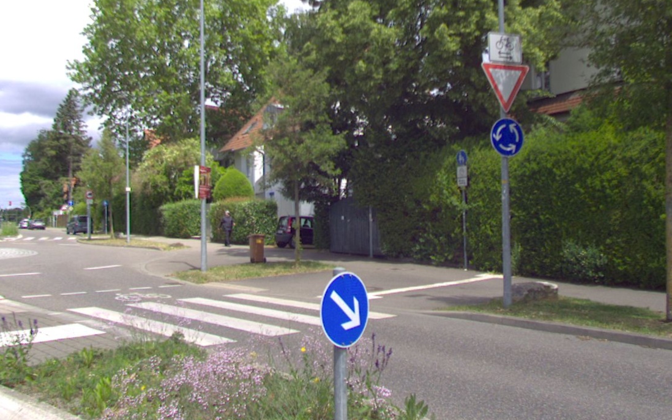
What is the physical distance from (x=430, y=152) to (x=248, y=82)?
33338mm

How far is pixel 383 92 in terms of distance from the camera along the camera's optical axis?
18170mm

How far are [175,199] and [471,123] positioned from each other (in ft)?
91.7

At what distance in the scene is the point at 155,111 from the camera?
44521 mm

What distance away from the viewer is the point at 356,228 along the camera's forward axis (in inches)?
866

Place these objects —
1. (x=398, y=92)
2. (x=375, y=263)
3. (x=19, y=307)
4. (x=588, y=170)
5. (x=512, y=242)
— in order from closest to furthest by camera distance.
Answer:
(x=19, y=307)
(x=588, y=170)
(x=512, y=242)
(x=398, y=92)
(x=375, y=263)

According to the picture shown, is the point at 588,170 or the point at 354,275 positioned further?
the point at 354,275

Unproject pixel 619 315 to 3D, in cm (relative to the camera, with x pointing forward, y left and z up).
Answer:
(907, -414, -149)

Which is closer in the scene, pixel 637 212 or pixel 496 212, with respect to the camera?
pixel 637 212

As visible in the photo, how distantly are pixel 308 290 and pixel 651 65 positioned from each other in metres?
7.44

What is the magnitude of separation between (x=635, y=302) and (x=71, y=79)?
1868 inches

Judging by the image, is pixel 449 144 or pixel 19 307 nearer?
pixel 19 307

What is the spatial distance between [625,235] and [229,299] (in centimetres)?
812

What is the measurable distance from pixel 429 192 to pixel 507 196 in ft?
9.41

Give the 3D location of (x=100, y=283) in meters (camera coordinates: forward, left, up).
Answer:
(13.90, 5.41, -1.65)

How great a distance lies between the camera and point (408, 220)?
18856mm

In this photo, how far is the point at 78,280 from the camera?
14.8 meters

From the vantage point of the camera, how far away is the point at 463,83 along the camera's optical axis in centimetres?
1754

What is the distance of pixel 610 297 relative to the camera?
38.2 feet

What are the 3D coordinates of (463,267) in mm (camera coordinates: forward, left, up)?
(17292, -3575, -1575)

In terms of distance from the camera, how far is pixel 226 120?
50147 mm

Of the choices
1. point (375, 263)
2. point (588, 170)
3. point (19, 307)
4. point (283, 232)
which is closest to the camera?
point (19, 307)

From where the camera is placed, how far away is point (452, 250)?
17493 mm
